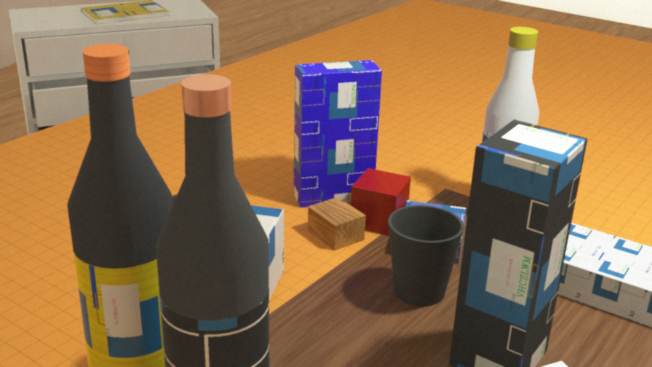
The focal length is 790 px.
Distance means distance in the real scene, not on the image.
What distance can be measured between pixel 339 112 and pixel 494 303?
1.144ft

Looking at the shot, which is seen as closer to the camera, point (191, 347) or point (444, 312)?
point (191, 347)

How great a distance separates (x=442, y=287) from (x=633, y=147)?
21.03 inches

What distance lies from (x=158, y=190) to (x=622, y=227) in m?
0.61

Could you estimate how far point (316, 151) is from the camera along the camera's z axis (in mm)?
948

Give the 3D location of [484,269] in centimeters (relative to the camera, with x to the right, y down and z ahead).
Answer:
(13.1, 7.2, 65.9)

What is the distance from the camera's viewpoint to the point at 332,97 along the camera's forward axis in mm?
923

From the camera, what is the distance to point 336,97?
924mm

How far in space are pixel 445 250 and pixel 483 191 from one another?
0.14 m

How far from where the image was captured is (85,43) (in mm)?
2245

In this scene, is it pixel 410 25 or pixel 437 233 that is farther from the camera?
pixel 410 25

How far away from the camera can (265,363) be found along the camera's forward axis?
1.869 ft

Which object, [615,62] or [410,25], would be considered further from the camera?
[410,25]

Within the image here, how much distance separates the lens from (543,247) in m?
0.63

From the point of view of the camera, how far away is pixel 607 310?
798 mm

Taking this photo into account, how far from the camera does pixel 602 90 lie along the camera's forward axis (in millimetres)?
1395

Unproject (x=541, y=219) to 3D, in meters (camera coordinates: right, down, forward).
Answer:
(0.166, 0.028, 0.611)

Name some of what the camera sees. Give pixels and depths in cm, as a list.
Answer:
- bottle (212, 247): 50.5 cm
- cup (423, 258): 76.4 cm
- block (336, 223): 87.9 cm
